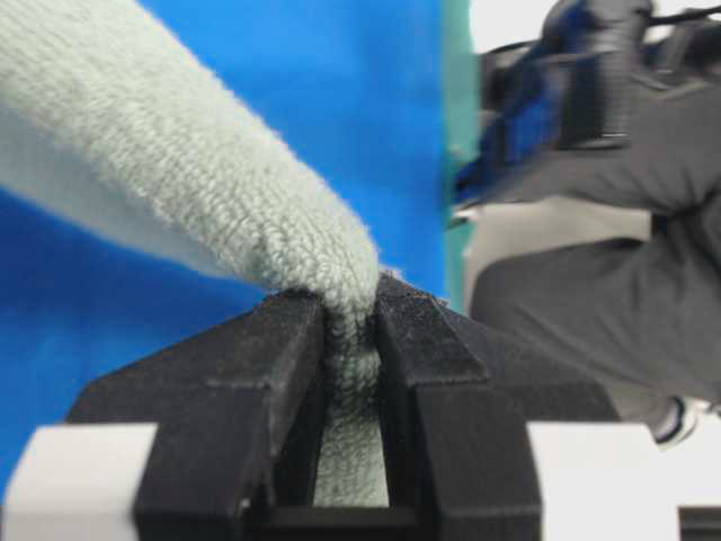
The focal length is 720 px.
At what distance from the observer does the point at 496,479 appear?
0.261 feet

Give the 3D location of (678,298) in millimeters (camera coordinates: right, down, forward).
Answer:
(388, 38, 837)

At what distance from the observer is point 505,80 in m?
0.468

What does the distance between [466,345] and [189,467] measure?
48 mm

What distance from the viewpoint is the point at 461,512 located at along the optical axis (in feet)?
0.245

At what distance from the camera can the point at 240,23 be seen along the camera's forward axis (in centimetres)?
45.9

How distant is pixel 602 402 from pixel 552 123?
180mm

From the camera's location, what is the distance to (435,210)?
46.6 centimetres

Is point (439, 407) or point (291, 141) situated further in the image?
point (291, 141)

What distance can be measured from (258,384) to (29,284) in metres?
0.394

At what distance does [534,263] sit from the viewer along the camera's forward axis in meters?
0.920

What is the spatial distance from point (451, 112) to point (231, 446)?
411 mm

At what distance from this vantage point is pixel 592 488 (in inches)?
2.91

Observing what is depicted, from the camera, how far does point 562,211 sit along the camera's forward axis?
0.981 meters

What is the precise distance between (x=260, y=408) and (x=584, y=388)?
0.042 metres

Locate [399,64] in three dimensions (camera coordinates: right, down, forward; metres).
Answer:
(0.034, -0.131, 0.467)

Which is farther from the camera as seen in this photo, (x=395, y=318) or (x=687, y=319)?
(x=687, y=319)

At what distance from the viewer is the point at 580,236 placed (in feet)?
3.210

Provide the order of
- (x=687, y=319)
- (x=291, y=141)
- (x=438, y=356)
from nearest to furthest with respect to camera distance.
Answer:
(x=438, y=356) → (x=291, y=141) → (x=687, y=319)

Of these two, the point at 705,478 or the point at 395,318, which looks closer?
the point at 395,318

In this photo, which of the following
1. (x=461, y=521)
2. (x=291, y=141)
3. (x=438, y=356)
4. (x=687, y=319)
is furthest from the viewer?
(x=687, y=319)

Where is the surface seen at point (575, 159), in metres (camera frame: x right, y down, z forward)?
(0.081, -0.038, 0.254)

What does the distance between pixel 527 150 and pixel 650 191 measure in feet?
1.904
